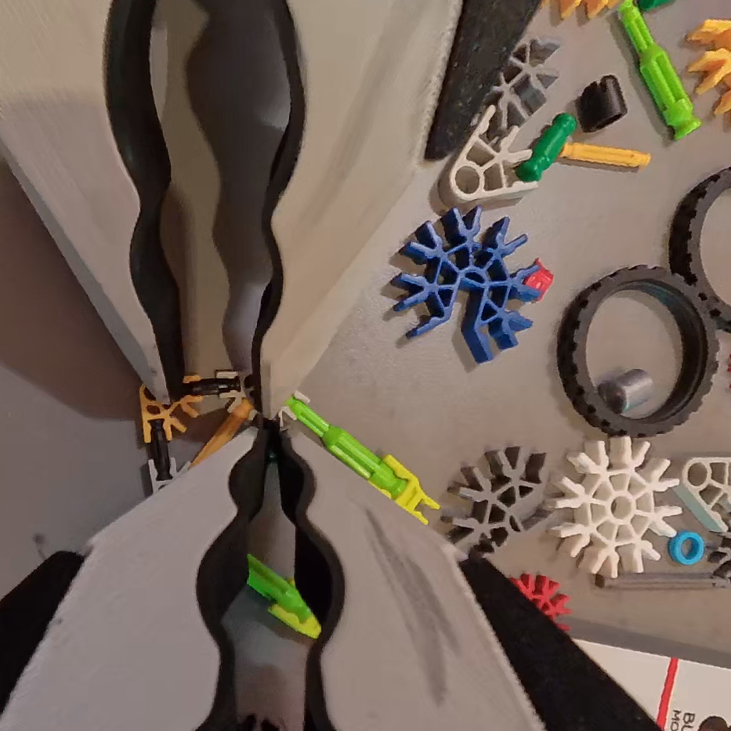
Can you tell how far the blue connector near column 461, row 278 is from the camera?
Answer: 0.170 m
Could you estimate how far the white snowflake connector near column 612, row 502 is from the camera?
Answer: 0.176 m
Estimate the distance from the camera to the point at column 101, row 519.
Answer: 0.137 m
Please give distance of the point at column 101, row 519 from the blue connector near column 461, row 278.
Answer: 0.106 m
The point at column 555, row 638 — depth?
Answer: 0.080 m
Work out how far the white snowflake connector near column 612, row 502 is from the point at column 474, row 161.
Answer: 0.096 m
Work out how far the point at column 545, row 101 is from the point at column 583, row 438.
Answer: 0.086 m
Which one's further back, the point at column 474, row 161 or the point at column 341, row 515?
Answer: the point at column 474, row 161
